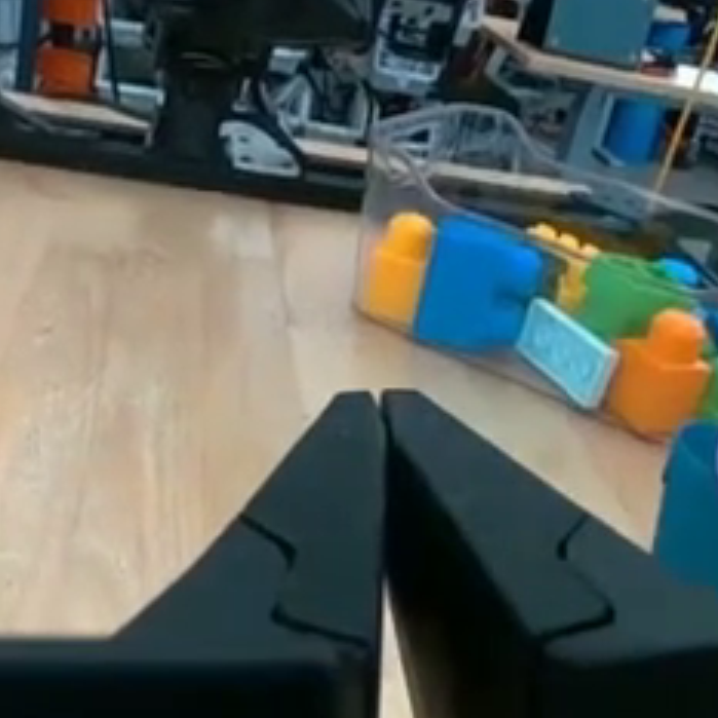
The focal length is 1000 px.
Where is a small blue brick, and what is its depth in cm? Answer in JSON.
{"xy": [488, 266], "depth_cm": 53.3}
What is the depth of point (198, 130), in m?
0.723
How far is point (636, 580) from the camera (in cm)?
6.3
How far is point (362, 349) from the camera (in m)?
0.538
